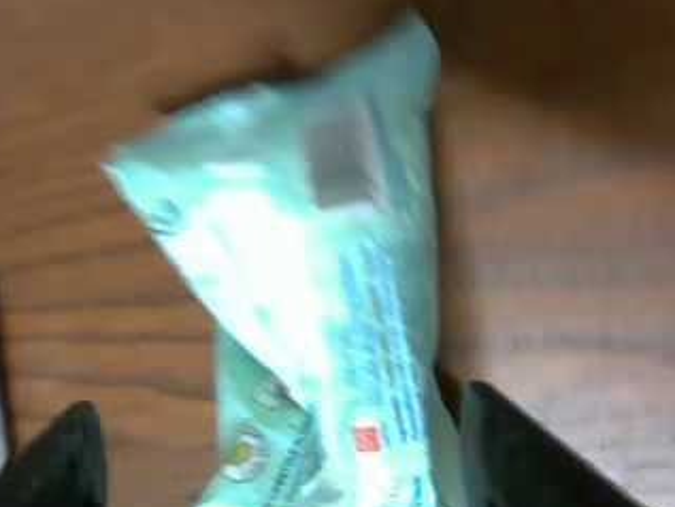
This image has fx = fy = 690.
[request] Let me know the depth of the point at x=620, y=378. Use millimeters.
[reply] 162 millimeters.
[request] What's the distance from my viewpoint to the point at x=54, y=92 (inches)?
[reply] 7.9 inches.
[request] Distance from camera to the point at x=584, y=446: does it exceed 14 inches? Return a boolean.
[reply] False
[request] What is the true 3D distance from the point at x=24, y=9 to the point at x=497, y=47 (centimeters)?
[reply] 14.2 centimeters.
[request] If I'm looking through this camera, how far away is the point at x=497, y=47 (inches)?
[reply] 6.2 inches.
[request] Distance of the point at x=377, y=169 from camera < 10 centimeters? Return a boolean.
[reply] False
